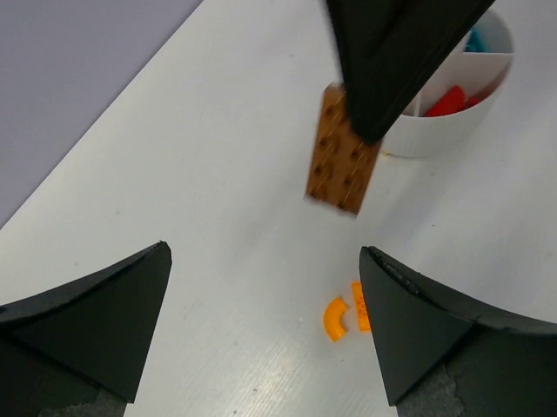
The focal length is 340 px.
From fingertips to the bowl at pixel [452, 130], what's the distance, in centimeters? About 25.8 cm straight-line.
